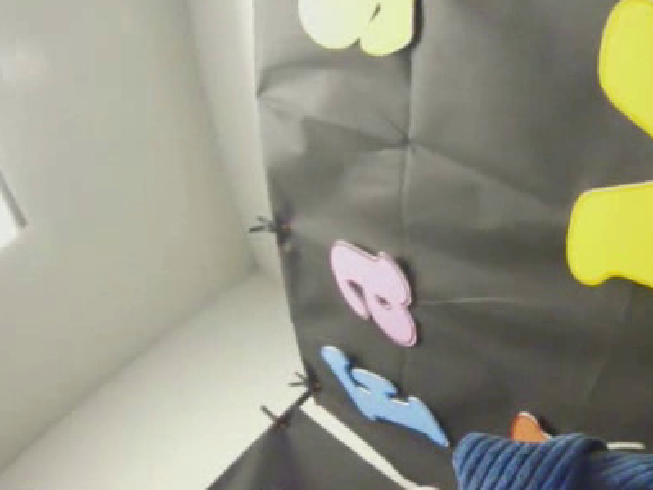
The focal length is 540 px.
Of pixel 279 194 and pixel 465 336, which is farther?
pixel 279 194

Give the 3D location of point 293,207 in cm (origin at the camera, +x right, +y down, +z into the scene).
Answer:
(-7.4, -9.1, 114.0)

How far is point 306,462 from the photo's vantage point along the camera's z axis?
1.26 m

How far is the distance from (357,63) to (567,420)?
707 millimetres

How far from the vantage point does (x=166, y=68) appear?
81.46 inches

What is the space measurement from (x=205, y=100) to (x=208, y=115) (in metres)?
0.08

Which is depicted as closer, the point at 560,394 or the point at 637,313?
the point at 637,313

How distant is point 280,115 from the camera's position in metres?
1.04

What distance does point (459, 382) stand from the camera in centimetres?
86.6

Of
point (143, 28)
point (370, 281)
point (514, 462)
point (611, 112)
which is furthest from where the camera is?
point (143, 28)

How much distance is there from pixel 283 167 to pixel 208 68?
1290 millimetres

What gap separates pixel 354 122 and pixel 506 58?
0.34 metres

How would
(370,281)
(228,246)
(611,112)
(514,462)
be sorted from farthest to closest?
1. (228,246)
2. (370,281)
3. (611,112)
4. (514,462)

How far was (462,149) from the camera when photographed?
2.222ft

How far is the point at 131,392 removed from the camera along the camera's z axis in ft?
7.40

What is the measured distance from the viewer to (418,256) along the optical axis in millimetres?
847

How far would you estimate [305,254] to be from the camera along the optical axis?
1166mm

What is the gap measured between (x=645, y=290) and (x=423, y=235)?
385mm

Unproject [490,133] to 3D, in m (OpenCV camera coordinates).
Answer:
(0.196, -0.161, 0.624)

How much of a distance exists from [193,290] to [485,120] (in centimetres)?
218.0

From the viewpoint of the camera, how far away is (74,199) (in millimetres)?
2002

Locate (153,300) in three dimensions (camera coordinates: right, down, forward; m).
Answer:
(-0.849, 0.269, 2.429)

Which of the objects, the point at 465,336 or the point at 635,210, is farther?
the point at 465,336
